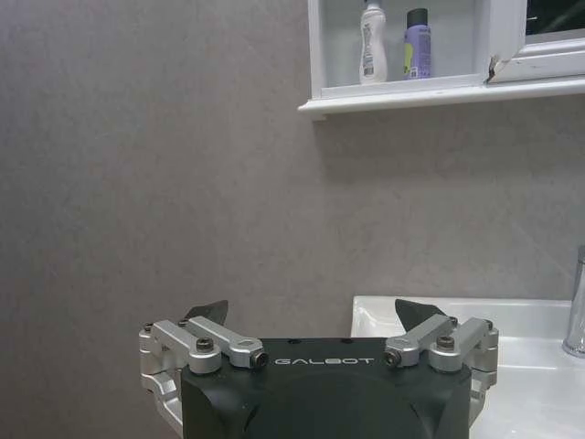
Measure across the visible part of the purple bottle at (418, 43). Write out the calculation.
True size ≈ 4.0 cm
Edge pixels: (405, 43), (430, 43)
Apparent size = 430 - 405 = 25 px
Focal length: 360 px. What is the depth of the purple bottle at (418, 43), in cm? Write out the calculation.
Depth = focal length × true size / apparent size = 360 × 4.0 / 25 = 57.6 cm
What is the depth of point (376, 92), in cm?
59.0
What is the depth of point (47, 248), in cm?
91.8
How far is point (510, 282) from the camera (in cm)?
69.1
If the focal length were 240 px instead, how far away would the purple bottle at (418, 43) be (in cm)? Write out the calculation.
Depth = focal length × true size / apparent size = 240 × 4.0 / 25 = 38.4 cm
